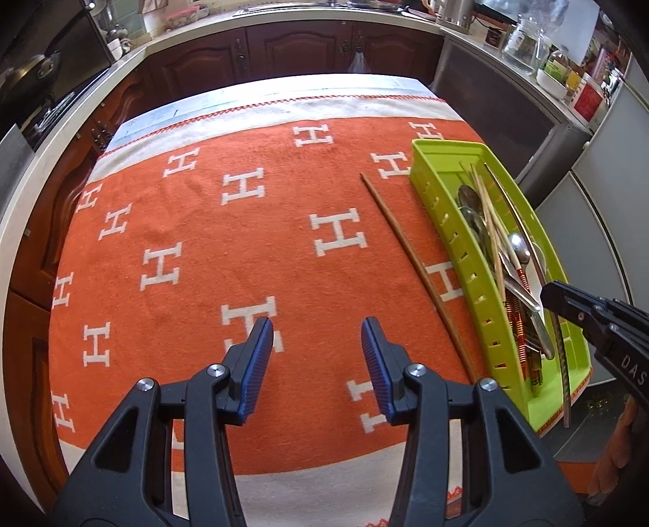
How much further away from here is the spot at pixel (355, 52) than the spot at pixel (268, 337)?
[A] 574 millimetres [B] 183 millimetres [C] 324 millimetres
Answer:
A
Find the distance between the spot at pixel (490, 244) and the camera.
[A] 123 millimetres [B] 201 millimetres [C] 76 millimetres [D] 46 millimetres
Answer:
B
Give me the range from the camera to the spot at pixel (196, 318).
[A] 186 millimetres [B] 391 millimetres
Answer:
A
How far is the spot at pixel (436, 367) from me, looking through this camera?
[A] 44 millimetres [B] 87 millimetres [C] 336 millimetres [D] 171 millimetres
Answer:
D
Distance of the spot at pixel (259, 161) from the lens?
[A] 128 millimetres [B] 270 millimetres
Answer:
B
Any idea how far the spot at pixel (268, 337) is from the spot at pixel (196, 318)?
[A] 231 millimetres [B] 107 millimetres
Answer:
B
